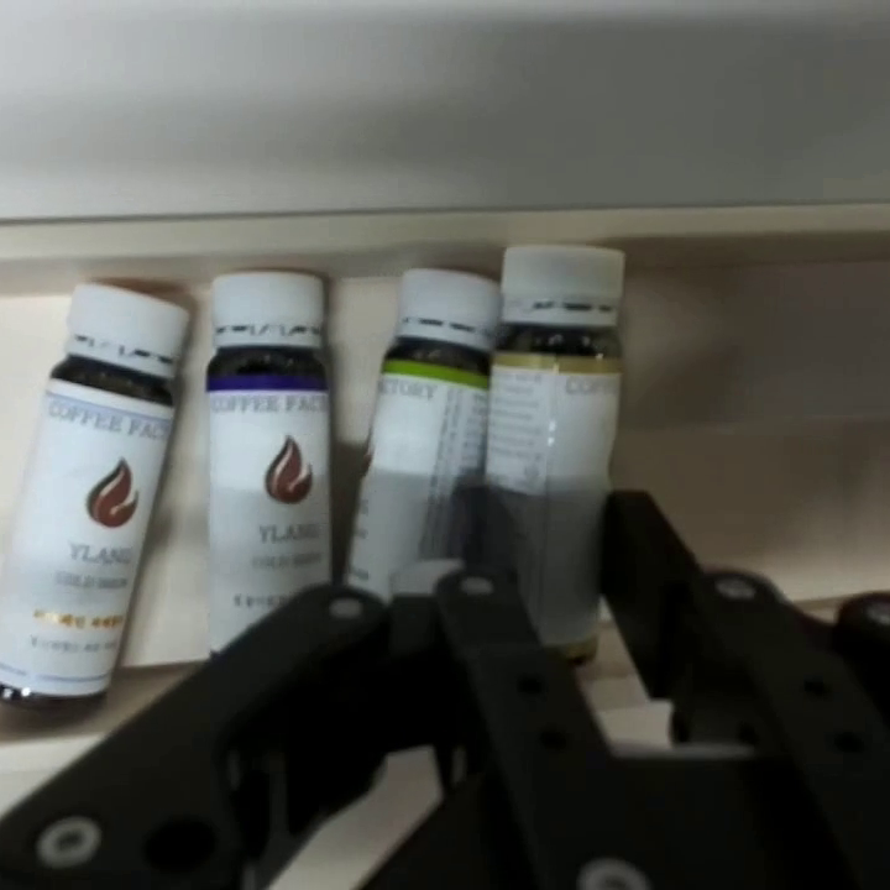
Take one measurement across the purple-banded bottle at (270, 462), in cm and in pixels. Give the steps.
Physical span ≈ 2.3 cm
Edge pixels: (208, 463), (329, 462)
Span in the image = √((329 - 208)² + (463 - 462)²) = 121 px
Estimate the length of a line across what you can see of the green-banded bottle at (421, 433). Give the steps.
Physical span ≈ 2.2 cm
Edge pixels: (371, 425), (483, 445)
Span in the image = √((483 - 371)² + (445 - 425)²) = 114 px
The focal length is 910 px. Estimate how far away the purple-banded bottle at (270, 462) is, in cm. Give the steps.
Depth = focal length · physical span / span in the image = 910 · 2.3 / 121 = 17.3 cm
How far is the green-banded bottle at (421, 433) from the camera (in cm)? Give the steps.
Depth = focal length · physical span / span in the image = 910 · 2.2 / 114 = 17.6 cm
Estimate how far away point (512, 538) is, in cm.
15.9
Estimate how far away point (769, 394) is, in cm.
20.8
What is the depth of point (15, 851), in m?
0.079
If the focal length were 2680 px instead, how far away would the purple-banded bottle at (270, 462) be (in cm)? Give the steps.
Depth = focal length · physical span / span in the image = 2680 · 2.3 / 121 = 50.9 cm
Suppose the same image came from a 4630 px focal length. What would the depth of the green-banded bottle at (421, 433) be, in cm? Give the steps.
Depth = focal length · physical span / span in the image = 4630 · 2.2 / 114 = 89.4 cm
